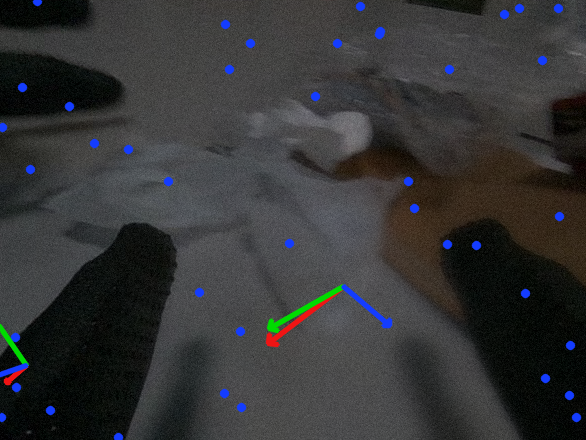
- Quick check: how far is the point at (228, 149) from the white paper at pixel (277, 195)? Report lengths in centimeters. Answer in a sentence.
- That's roughly 6.2 centimeters.
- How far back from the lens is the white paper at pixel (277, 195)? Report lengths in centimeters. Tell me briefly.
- Close to 19.5 centimeters.
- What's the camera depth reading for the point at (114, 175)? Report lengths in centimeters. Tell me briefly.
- Depth: 19.8 centimeters.
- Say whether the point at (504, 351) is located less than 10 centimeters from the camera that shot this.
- yes
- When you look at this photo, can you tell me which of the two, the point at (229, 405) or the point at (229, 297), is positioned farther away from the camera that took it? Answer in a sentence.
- The more distant is the point at (229, 297).
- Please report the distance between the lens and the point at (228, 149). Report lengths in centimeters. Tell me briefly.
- Maybe 24.0 centimeters.
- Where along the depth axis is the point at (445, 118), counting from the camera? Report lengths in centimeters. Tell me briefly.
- Roughly 20.9 centimeters.
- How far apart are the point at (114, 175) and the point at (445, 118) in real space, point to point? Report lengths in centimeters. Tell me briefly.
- ~16.8 centimeters
